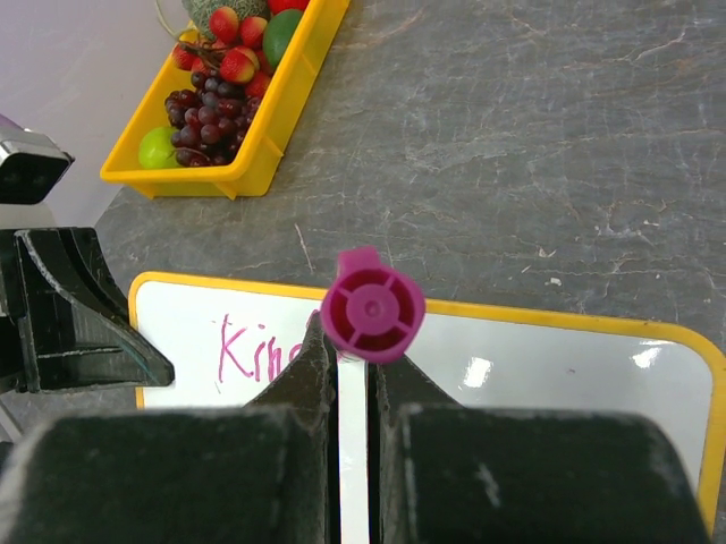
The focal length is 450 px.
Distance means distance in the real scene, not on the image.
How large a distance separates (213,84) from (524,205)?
1.299ft

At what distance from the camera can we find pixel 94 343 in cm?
26.7

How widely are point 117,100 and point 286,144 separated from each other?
13.11 inches

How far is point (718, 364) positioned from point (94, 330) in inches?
12.06

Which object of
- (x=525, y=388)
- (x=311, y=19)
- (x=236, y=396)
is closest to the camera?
(x=525, y=388)

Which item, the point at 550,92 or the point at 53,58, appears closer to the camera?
the point at 550,92

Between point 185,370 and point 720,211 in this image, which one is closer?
point 185,370

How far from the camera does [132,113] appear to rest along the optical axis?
0.68 meters

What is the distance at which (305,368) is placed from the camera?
10.0 centimetres

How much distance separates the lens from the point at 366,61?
0.53 m

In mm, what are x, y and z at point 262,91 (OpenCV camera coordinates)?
(-121, -224, 544)

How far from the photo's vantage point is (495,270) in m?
0.34

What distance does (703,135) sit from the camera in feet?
1.06

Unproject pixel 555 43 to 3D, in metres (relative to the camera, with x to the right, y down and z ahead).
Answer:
(0.186, -0.220, 0.420)

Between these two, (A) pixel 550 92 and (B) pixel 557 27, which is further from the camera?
(B) pixel 557 27

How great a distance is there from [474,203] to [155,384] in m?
0.28

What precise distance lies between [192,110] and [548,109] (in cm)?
37.3

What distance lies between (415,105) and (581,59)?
0.16m

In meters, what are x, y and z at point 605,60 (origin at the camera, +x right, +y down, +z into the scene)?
(0.216, -0.188, 0.388)

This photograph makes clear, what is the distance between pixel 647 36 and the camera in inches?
15.02

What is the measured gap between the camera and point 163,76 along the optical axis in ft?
2.01

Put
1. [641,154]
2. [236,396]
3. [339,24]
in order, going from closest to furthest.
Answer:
[236,396] < [641,154] < [339,24]

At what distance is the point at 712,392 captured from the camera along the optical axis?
15.2cm
